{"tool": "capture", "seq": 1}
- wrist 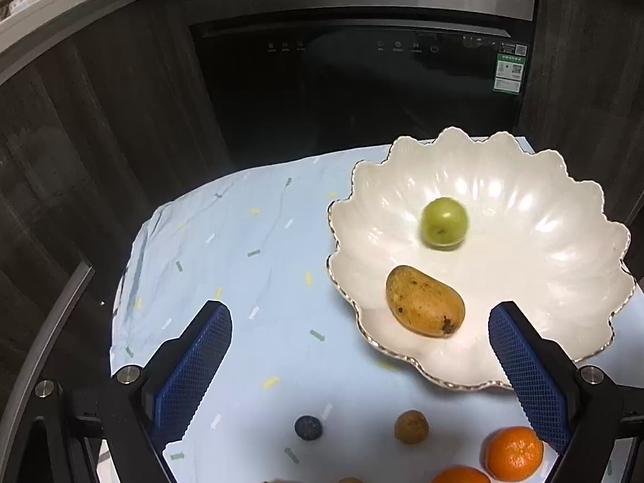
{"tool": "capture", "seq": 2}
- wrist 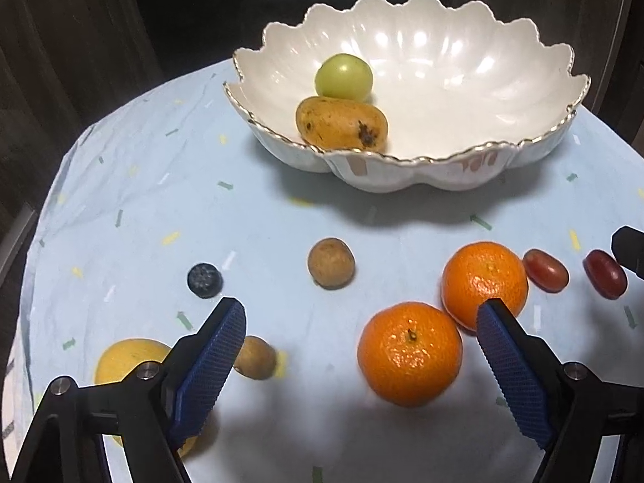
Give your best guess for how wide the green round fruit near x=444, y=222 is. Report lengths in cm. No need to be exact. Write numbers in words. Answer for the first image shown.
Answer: Five centimetres.
